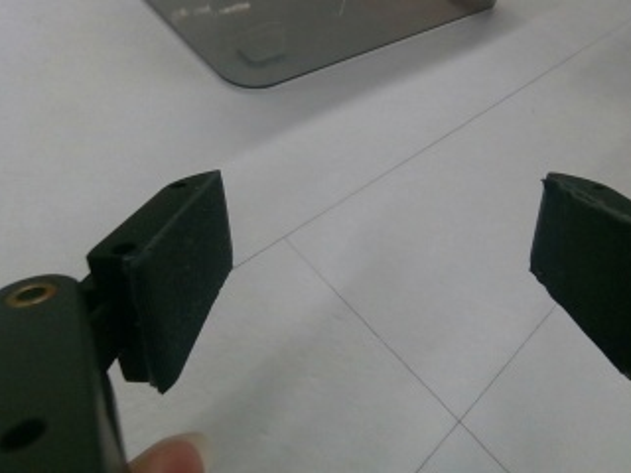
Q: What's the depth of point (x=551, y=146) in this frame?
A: approx. 22.2cm
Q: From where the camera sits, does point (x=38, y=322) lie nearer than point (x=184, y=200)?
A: yes
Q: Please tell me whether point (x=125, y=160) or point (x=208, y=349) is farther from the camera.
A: point (x=125, y=160)
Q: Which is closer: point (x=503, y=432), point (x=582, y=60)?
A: point (x=503, y=432)
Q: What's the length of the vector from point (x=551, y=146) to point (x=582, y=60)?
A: approx. 10.6cm
